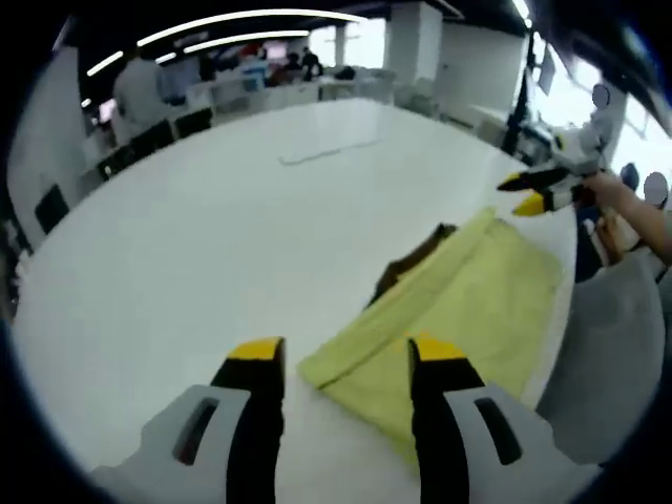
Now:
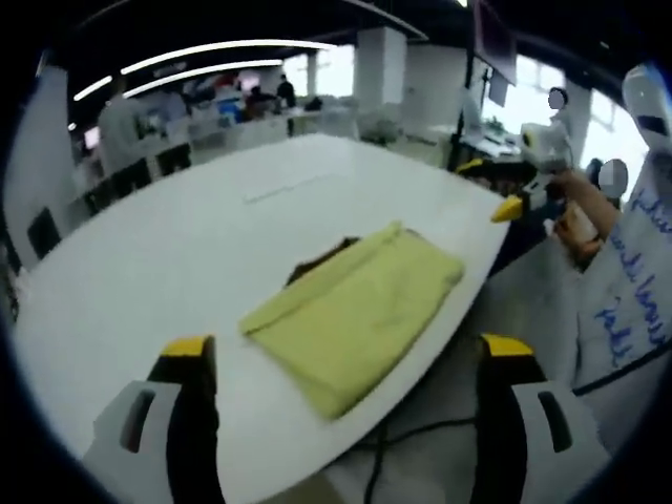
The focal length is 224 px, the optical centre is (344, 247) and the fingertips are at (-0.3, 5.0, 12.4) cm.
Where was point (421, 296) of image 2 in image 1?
[532, 308]
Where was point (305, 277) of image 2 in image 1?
[402, 283]
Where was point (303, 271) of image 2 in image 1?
[398, 272]
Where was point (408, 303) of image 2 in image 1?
[523, 319]
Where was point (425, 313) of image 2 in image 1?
[539, 331]
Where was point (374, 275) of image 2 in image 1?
[481, 278]
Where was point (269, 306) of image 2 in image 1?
[354, 337]
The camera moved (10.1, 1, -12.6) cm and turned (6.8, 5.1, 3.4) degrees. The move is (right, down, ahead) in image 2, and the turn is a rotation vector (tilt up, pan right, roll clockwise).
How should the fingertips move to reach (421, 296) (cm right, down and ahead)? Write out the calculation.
In image 1: (532, 308)
Lens distortion: too large to triangulate
Depth ≈ 33.4 cm
Right of the camera ≈ 12.3 cm
Down from the camera ≈ 7.8 cm
From the fingertips = (right, down, depth) - fingertips = (12.3, 7.8, 33.4) - (-0.3, 5.0, 12.4) = (12.6, 2.8, 21.0) cm
Between the fingers? no
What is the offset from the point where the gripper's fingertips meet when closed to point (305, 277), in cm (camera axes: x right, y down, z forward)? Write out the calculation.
In image 1: (402, 283)
Lens distortion: small
Without the rotation = (402, 283) rotated by (-6.8, -5.1, -3.4) degrees = (385, 307)
Parallax in x = 385 - 305 = 80 px
Pixels from centre = 385 - 344 = 41 px
Depth = (focal length * move right - pixels from centre * move ahead) / parallax = (224 * 10.1 - 41 * (-12.6)) / 80 = (2262.4 - (-516.6)) / 80 = 2779 / 80 = 34.7 cm
Right of the camera ≈ -6.2 cm
Down from the camera ≈ 4.8 cm
From the fingertips = (right, down, depth) - fingertips = (-6.2, 4.8, 34.7) - (-0.3, 5.0, 12.4) = (-5.9, -0.2, 22.3) cm
Between the fingers? no
